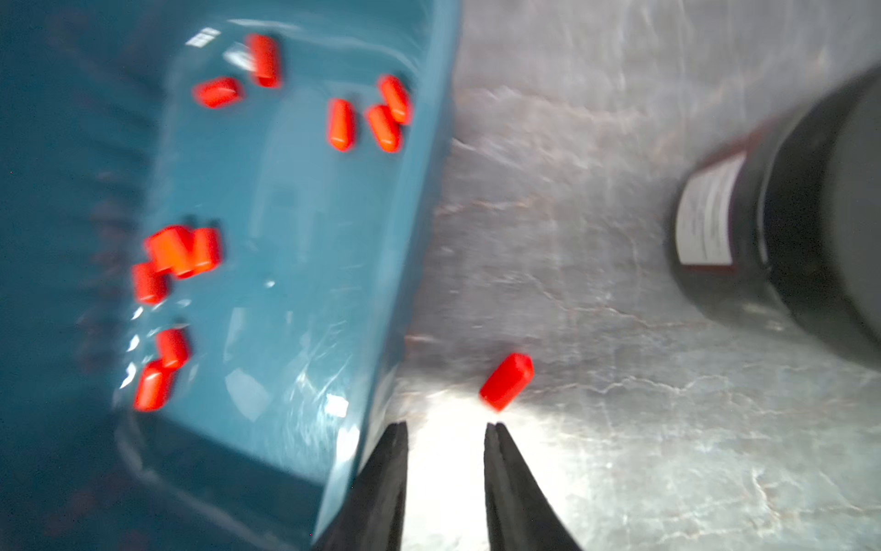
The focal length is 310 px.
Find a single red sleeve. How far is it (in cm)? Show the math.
Pixel: (506, 380)
Opposite edges: (486, 405), (530, 356)
Apparent size = √((530 - 486)² + (405 - 356)²) = 66 px
Real size ≈ 2.6 cm
Depth = focal length · real size / apparent size = 310 · 2.6 / 66 = 12.2 cm
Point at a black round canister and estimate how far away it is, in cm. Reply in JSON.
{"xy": [801, 229], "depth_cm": 6.3}
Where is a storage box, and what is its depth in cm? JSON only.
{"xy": [295, 205], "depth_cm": 14.1}
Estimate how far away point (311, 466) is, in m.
0.14
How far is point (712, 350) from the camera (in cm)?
11.3
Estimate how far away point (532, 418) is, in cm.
12.6
